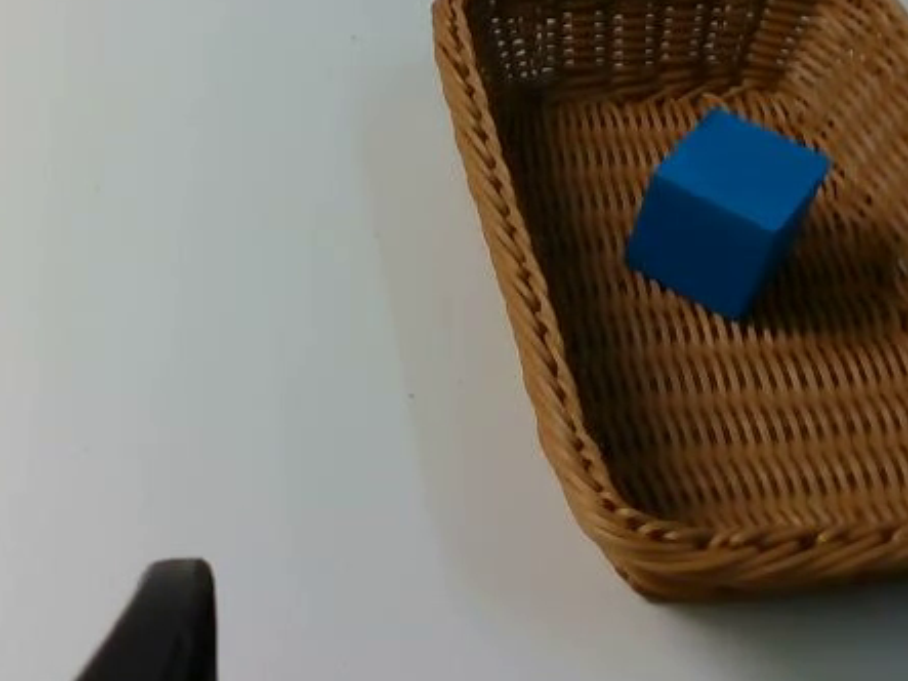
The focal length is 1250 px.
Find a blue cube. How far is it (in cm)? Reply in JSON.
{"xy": [730, 195], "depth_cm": 46.8}
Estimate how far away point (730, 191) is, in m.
0.47
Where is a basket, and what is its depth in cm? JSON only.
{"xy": [734, 458], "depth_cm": 46.0}
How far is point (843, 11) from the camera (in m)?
0.56
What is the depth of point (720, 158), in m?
0.48
